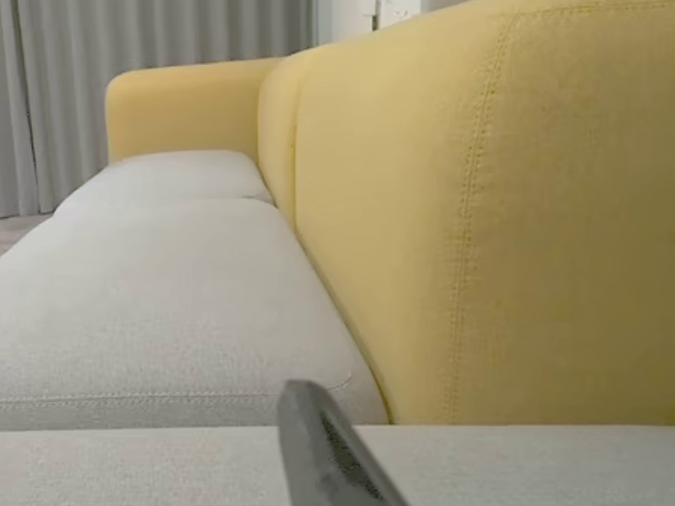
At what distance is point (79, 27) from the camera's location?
11.627ft

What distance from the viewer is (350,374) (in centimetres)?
76.0

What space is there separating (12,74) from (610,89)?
347.9cm

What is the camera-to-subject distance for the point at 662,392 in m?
0.687

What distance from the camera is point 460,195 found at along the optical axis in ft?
2.158

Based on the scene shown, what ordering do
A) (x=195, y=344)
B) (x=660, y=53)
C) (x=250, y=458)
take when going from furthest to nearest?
(x=195, y=344)
(x=660, y=53)
(x=250, y=458)

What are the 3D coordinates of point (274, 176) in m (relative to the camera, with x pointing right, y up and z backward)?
(-0.163, 0.197, -2.008)

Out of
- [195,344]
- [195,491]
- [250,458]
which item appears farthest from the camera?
[195,344]

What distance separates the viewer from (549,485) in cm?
46.5

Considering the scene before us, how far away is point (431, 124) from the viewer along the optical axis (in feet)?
2.272

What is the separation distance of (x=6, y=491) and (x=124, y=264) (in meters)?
0.658

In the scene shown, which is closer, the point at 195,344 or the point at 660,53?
the point at 660,53

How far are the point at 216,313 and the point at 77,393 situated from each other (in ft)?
0.689

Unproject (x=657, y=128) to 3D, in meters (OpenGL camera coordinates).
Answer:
(0.227, 0.088, -0.641)

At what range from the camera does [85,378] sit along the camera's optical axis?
27.08 inches

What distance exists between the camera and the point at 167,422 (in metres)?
0.685

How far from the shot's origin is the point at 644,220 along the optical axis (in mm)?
652

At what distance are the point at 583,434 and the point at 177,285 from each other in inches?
21.01

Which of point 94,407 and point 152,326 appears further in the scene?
point 152,326

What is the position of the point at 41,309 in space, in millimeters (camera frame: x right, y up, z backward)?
(-345, -63, -835)

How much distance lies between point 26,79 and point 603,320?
11.411 ft

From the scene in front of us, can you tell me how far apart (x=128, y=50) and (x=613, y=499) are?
3532 millimetres
